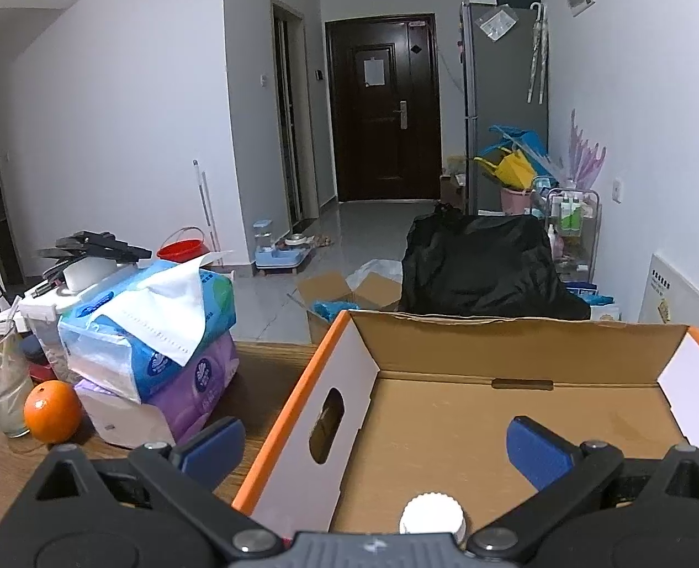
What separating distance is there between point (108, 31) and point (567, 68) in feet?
9.895

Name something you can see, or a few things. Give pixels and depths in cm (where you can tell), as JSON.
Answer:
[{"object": "cardboard box", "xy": [517, 348], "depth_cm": 33.8}, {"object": "tissue packs", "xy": [158, 325], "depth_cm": 28.6}, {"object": "white ribbed cap", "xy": [433, 514]}]

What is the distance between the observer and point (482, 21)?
7.299 feet

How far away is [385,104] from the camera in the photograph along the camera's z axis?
417.5 centimetres

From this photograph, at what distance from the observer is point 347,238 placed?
3.348 metres

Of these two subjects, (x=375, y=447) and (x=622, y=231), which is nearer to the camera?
(x=375, y=447)

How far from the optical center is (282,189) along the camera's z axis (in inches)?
129.83

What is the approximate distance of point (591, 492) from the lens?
2.59 inches

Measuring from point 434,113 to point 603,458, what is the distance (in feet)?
14.901

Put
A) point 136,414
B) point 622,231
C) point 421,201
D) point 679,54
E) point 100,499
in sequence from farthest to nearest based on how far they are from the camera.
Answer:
1. point 421,201
2. point 622,231
3. point 679,54
4. point 136,414
5. point 100,499

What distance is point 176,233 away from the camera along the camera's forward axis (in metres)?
2.696

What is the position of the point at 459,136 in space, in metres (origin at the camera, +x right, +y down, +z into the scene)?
(1.164, -1.616, 4.174)

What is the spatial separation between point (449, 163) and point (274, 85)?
6.866ft

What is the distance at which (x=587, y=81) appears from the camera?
1588mm

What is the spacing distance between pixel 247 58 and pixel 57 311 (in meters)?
2.744

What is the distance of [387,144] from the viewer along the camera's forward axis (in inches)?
171.36

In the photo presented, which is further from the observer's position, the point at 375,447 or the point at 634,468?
the point at 375,447

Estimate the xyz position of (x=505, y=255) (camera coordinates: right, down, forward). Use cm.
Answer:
(50.8, -10.0, 128.5)
